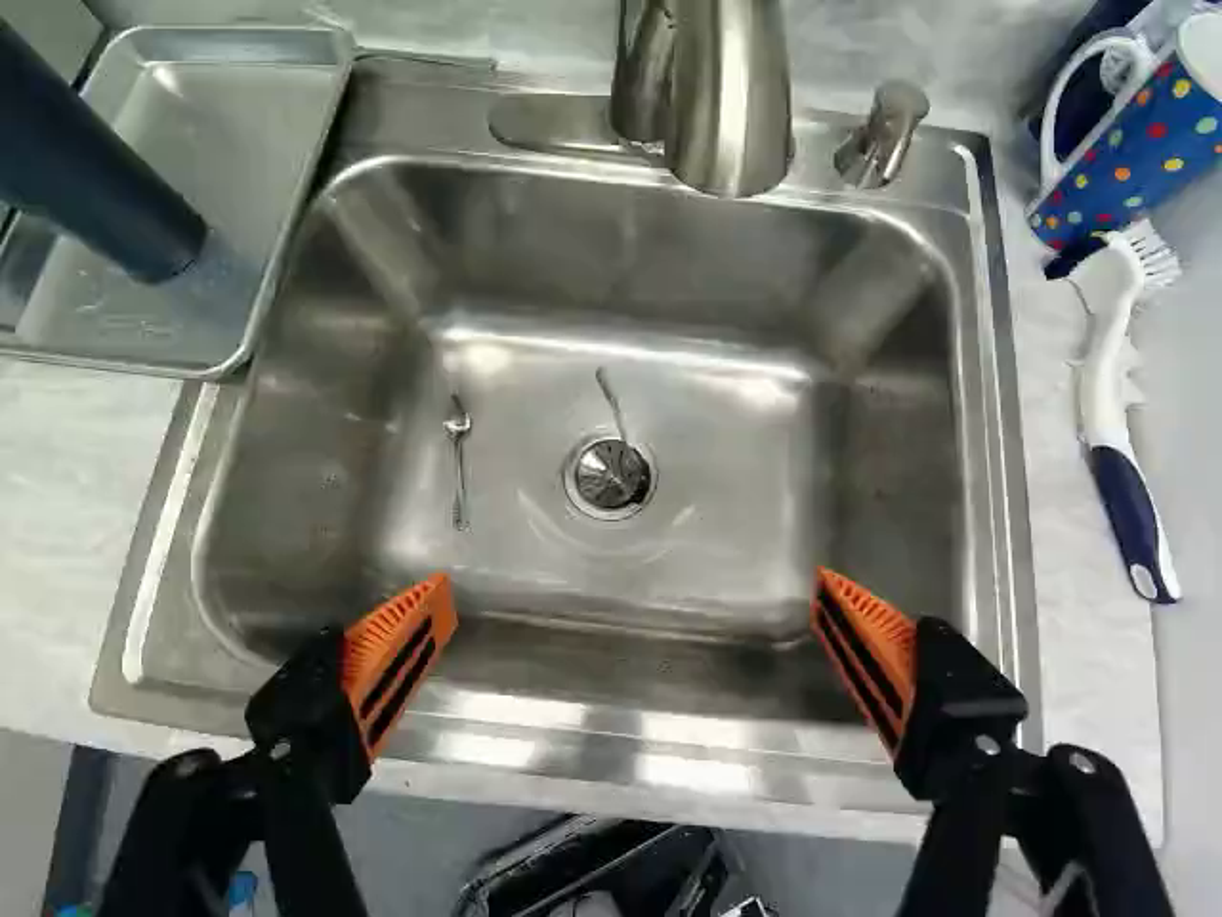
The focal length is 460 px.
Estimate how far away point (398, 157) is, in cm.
38.2
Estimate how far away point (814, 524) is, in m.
0.52
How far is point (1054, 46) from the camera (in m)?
0.35
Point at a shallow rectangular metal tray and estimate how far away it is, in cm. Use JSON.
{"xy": [226, 106], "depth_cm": 38.5}
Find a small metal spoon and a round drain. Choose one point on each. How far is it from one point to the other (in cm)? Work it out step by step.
Small metal spoon: pixel (455, 425), depth ≈ 53.9 cm
Round drain: pixel (608, 472), depth ≈ 54.7 cm
Offset across the image ≈ 18.8 cm
Depth offset = 54.7 − 53.9 = 0.8 cm
Total distance = √(offset across the image² + depth offset²) = √(18.8² + 0.8²) = 18.8 cm
